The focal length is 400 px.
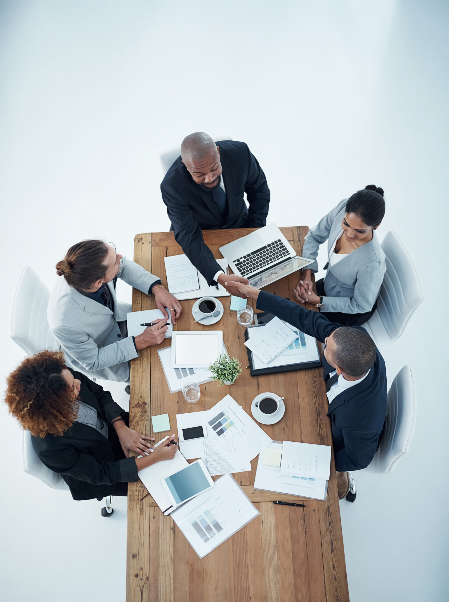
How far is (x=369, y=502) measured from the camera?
2.41 m

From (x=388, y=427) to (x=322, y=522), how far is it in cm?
54

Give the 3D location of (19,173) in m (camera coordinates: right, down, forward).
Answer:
(-1.93, -1.21, 3.78)

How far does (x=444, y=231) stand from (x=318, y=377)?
226 centimetres

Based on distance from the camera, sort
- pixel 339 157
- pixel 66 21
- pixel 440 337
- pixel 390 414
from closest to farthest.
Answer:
pixel 390 414
pixel 440 337
pixel 339 157
pixel 66 21

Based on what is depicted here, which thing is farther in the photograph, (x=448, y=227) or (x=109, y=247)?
(x=448, y=227)

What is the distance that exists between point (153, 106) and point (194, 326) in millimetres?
2993

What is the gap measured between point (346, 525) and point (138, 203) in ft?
9.71

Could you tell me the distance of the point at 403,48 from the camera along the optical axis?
4.20 metres

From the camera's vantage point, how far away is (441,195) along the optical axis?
3482mm

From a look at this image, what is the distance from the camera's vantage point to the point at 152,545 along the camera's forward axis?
1543 millimetres

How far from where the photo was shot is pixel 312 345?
189 centimetres

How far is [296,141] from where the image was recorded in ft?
12.5

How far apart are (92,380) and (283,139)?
9.28ft

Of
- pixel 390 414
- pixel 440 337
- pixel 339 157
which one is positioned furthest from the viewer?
pixel 339 157

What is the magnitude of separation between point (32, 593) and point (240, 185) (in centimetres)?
259

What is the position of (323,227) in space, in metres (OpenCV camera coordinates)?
(0.56, -0.41, 2.24)

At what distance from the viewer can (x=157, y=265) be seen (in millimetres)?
2213

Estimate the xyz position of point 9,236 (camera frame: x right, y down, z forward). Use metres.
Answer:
(-1.89, -0.56, 3.51)

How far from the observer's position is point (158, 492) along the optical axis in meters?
1.62

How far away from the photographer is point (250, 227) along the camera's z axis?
8.44ft

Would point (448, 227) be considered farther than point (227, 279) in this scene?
Yes
